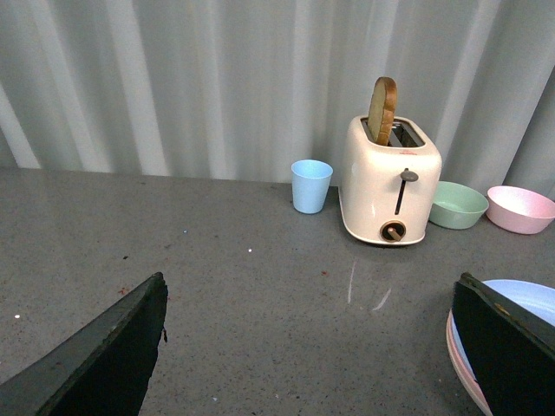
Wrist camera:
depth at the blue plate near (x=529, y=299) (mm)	455
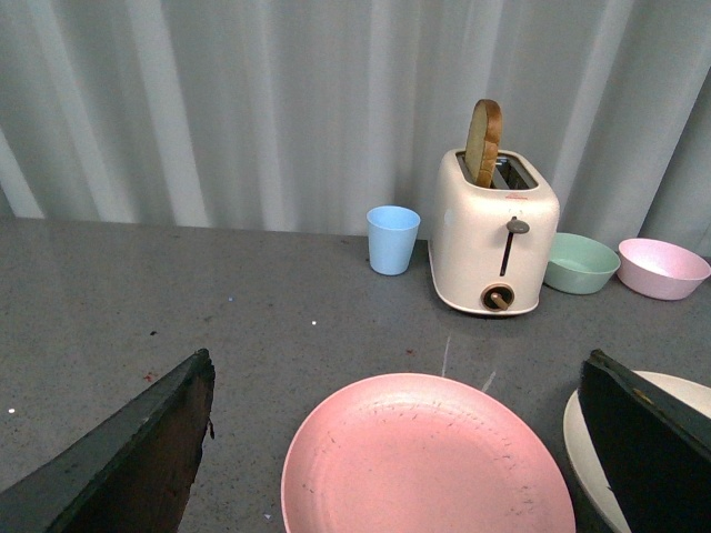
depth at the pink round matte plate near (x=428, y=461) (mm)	400
